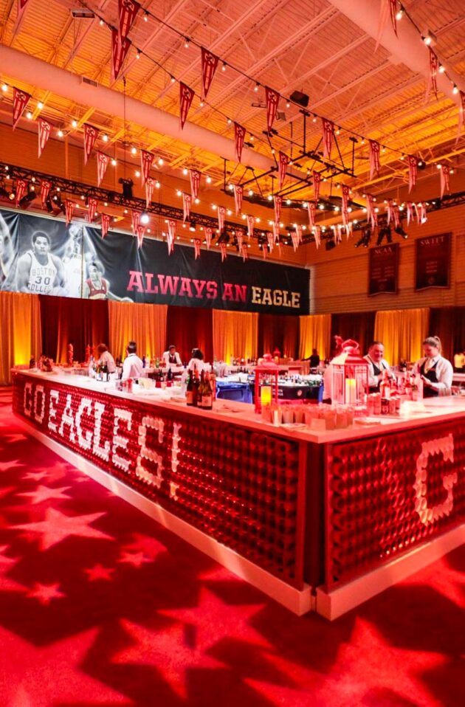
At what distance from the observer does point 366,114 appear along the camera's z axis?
10.1 meters

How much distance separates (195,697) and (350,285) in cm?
1541

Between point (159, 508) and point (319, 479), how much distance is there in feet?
5.43

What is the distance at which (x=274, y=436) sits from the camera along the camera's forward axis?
2.53 meters

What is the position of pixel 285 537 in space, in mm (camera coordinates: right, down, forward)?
(293, 1022, 2369)

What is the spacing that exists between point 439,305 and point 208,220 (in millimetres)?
7502

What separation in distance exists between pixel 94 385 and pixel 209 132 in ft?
23.7

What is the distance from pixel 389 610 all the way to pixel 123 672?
1.43 meters

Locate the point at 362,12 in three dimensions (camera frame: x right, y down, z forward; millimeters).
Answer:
(1679, -4415, 5535)

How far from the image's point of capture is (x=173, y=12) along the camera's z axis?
273 inches

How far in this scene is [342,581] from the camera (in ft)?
7.76

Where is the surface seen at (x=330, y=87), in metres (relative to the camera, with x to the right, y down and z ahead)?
(2.09, -5.70, 9.14)

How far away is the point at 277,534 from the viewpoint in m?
2.44

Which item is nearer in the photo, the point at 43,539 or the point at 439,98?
the point at 43,539

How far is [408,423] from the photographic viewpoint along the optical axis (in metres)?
2.66

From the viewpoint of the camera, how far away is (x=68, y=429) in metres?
5.17

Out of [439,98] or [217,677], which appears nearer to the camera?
[217,677]

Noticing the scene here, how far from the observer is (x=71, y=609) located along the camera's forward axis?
7.64 feet

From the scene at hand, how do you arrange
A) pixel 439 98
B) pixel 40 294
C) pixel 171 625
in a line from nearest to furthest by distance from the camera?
pixel 171 625 → pixel 439 98 → pixel 40 294

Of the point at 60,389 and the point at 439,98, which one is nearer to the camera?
the point at 60,389

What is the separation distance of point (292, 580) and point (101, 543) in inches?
58.7

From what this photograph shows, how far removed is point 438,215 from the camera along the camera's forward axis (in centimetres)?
1323

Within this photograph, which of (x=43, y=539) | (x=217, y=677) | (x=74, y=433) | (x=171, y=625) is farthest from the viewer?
(x=74, y=433)
